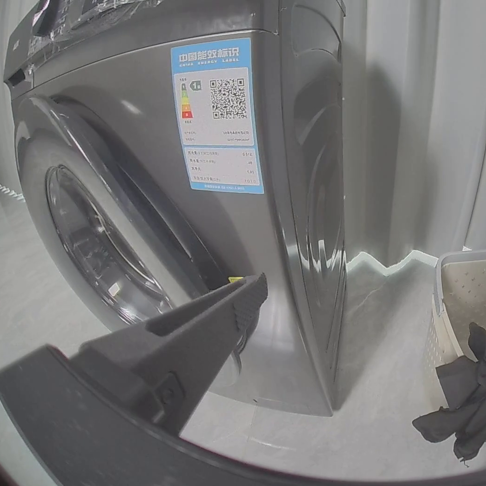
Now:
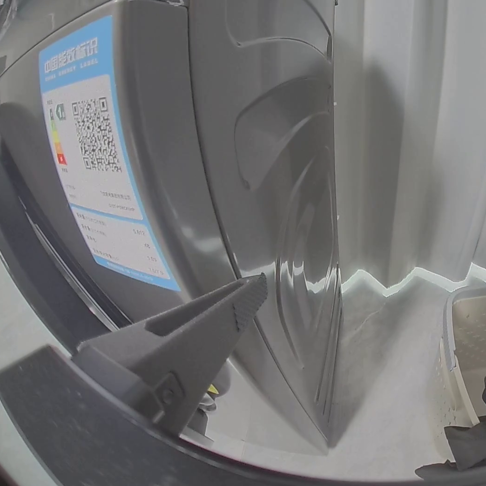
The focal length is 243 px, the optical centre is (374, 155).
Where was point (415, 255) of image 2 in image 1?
[412, 239]
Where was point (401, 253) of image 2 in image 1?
[399, 236]
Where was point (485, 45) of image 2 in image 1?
[473, 49]
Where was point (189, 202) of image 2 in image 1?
[277, 138]
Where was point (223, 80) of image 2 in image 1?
[291, 76]
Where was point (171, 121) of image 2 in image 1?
[274, 94]
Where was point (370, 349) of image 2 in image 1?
[371, 322]
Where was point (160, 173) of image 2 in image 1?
[268, 119]
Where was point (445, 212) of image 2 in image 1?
[439, 198]
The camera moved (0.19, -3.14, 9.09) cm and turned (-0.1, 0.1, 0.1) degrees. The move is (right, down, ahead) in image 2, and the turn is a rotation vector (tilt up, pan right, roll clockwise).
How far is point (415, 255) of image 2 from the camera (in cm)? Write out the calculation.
In image 1: (412, 239)
Lens distortion: too large to triangulate
Depth ≈ 80.2 cm
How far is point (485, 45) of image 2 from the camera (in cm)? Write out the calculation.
In image 1: (473, 49)
Lens distortion: too large to triangulate
Depth ≈ 55.6 cm
